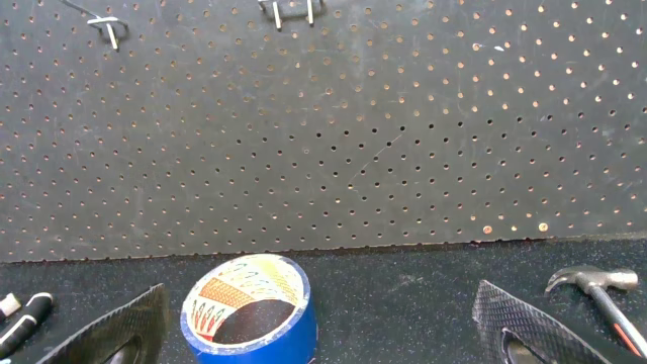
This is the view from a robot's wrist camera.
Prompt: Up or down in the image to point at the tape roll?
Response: down

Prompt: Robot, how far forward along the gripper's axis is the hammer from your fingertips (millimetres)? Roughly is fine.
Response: 128

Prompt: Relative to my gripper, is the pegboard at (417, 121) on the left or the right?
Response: right

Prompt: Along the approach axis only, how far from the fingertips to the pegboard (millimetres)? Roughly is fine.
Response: 219

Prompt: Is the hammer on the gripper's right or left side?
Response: right

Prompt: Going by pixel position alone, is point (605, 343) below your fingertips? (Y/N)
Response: Y

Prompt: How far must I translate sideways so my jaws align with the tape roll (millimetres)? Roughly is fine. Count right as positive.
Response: -64

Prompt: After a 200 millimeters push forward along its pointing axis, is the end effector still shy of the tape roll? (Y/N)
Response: N

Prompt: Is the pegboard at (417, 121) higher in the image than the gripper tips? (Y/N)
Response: Y

